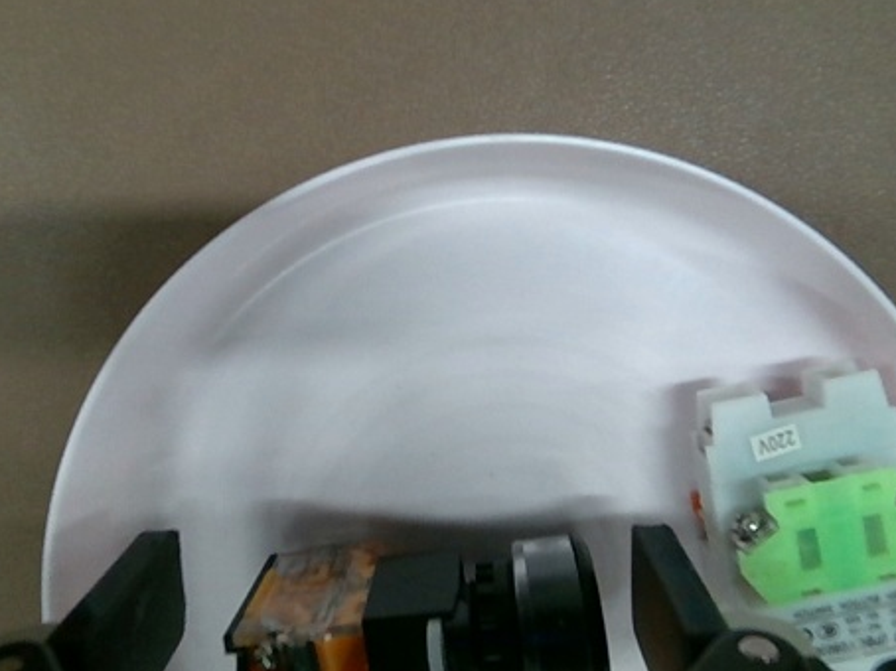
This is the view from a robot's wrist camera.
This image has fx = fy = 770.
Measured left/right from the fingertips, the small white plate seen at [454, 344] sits 1.1 cm right.
